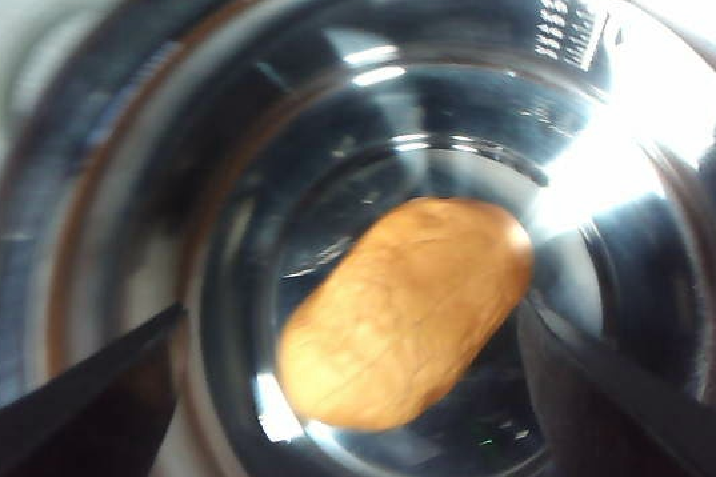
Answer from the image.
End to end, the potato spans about 8.4 cm.
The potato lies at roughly 16.8 cm from the camera.
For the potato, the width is 4.6 cm.
